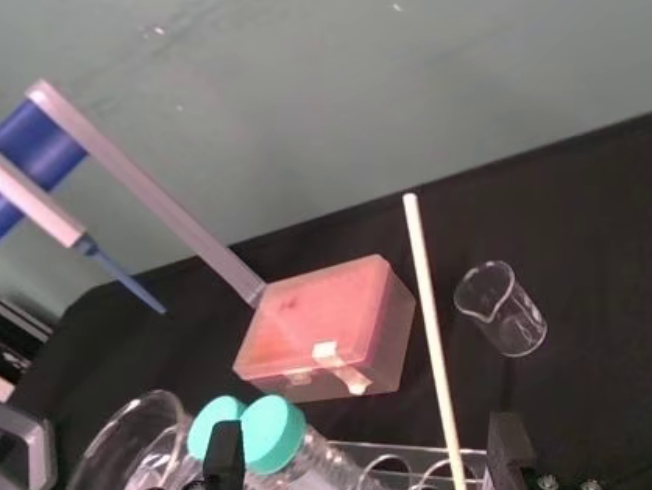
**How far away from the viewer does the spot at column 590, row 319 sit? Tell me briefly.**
Depth: 368 mm.

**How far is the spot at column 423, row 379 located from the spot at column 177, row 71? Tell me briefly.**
That's roughly 674 mm.

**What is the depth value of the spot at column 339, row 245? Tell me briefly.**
Somewhere near 590 mm.

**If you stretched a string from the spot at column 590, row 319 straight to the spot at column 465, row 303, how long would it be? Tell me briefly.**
About 74 mm.

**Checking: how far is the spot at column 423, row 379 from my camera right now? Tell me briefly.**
It's roughly 418 mm from the lens.

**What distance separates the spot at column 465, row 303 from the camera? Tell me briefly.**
I'd estimate 374 mm.

